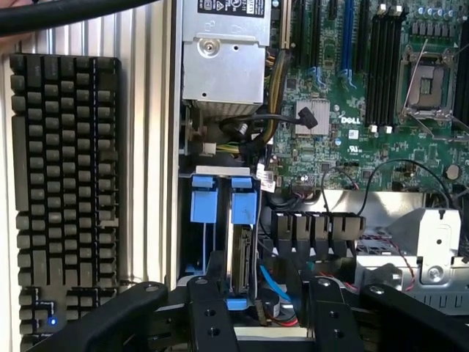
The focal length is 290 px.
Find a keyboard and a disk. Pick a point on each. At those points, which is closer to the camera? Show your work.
Keyboard: at (66, 184), depth ~ 35.0 cm
Disk: at (240, 249), depth ~ 25.0 cm
Compare the depths: 25.0 < 35.0
Closer to the camera: disk
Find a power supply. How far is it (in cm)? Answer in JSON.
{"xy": [223, 66], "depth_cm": 21.9}
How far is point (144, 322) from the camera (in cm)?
9.6
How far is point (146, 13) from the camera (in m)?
0.369
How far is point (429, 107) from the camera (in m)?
0.386
